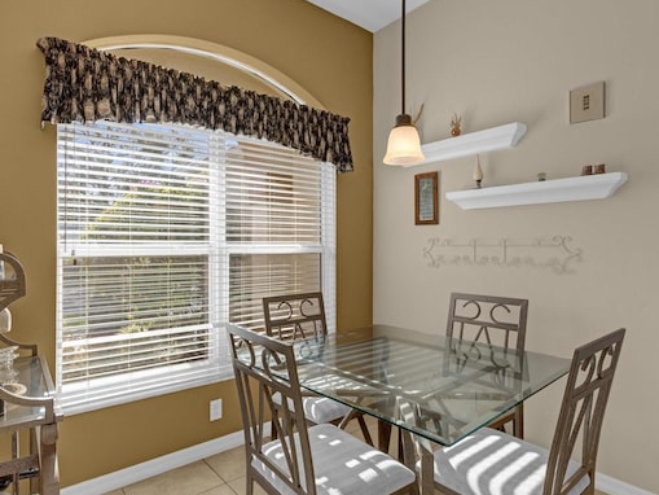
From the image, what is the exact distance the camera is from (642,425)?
223cm

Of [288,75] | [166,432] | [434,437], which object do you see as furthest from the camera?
[288,75]

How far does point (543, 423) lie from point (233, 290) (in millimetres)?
2101

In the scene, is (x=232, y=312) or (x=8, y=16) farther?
(x=232, y=312)

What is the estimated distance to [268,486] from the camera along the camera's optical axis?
155 cm

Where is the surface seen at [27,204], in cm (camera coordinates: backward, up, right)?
(-191, 21, -149)

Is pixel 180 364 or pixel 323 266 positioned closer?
pixel 180 364

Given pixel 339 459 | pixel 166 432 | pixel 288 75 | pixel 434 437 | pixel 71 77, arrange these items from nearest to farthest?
1. pixel 434 437
2. pixel 339 459
3. pixel 71 77
4. pixel 166 432
5. pixel 288 75

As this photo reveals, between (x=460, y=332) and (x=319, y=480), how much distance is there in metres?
1.56

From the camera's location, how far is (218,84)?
2.49 m

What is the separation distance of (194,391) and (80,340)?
2.47 ft

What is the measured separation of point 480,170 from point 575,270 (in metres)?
0.83

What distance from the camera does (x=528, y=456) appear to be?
1.63 metres

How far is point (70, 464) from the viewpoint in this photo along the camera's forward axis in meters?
2.03

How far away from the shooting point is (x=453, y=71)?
3.02 metres

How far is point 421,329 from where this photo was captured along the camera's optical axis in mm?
3187

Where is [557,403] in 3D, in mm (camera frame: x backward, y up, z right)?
(-2515, -923, 1337)

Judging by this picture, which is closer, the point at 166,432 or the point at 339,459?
the point at 339,459

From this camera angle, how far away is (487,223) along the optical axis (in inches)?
111

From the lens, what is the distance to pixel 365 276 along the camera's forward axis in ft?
11.6

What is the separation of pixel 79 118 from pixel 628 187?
2840 mm

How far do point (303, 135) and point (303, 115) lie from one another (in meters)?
0.14

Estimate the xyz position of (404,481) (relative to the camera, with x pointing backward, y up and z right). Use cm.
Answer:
(-152, -86, 27)
